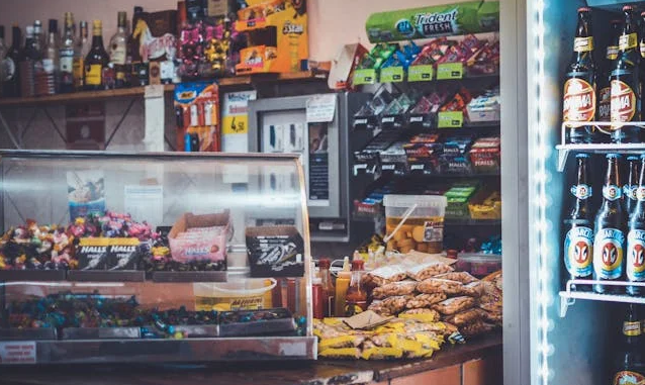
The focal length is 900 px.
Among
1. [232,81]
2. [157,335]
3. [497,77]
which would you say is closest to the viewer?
[157,335]

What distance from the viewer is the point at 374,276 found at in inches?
123

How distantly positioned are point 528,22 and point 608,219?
2.23ft

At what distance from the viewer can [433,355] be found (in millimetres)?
2666

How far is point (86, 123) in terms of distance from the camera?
6619 millimetres

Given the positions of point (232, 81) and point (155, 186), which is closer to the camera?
point (155, 186)

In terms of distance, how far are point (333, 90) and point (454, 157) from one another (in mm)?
1045

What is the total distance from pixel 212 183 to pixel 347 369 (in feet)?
2.20

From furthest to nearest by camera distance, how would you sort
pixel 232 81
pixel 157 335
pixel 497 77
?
1. pixel 232 81
2. pixel 497 77
3. pixel 157 335

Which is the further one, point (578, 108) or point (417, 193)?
point (417, 193)

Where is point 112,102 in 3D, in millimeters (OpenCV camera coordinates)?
(-1508, -647, 6488)

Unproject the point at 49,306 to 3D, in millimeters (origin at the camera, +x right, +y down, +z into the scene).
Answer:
(-767, 320, 2531)

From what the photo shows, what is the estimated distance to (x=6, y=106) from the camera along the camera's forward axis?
6.85m

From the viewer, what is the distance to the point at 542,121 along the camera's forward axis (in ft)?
8.70

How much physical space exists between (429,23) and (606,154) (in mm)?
1856

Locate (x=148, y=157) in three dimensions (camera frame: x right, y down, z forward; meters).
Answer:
(-0.50, -0.10, 2.60)

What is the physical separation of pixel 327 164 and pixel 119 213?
93.8 inches

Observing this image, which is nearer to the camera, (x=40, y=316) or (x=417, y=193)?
(x=40, y=316)

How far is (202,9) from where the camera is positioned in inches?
228

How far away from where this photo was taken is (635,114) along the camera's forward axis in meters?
2.72

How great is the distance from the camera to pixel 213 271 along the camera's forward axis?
8.18ft

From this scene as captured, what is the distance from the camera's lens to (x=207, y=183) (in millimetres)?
2643

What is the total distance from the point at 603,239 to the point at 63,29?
5.15m
